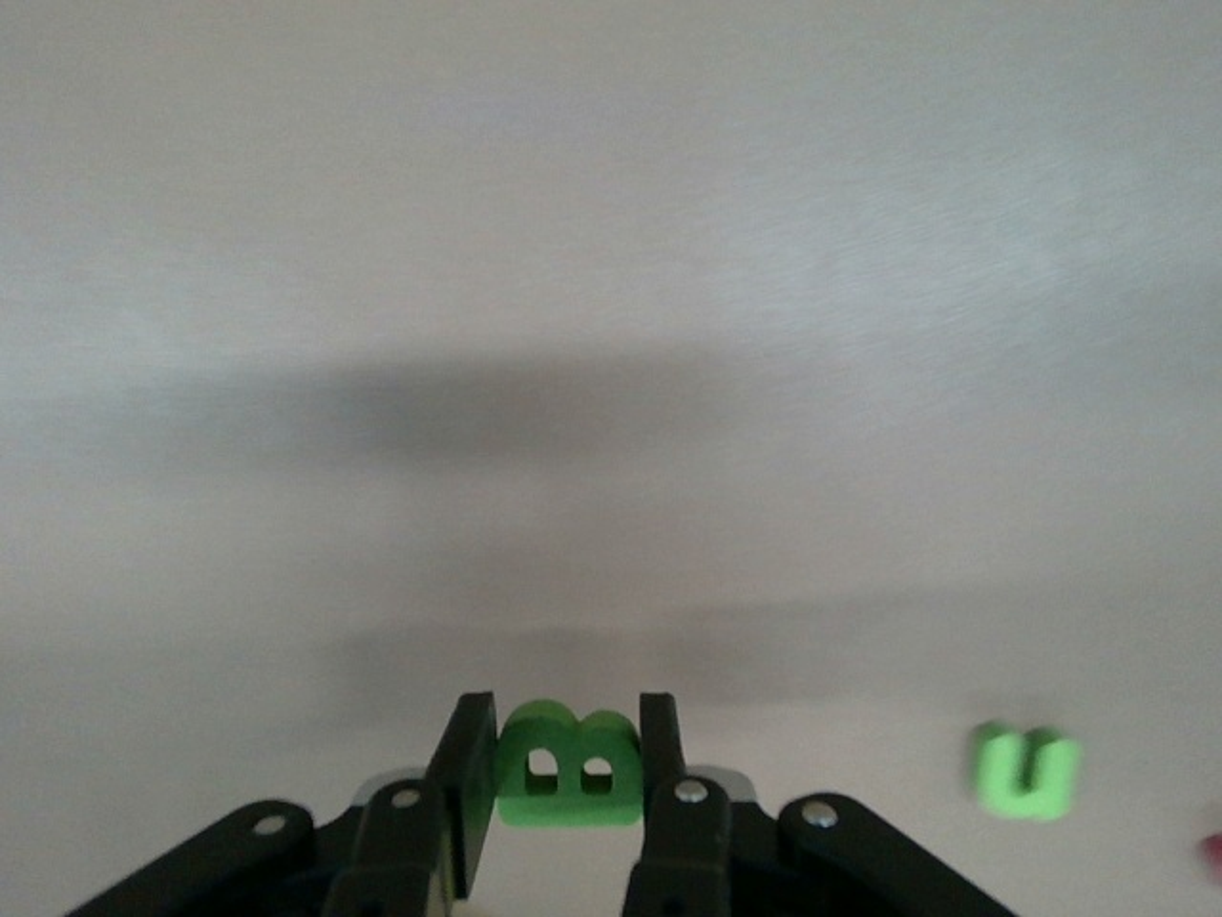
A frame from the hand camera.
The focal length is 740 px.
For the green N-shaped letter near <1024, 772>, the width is 2.6 cm.
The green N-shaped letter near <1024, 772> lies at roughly 20.3 cm from the camera.
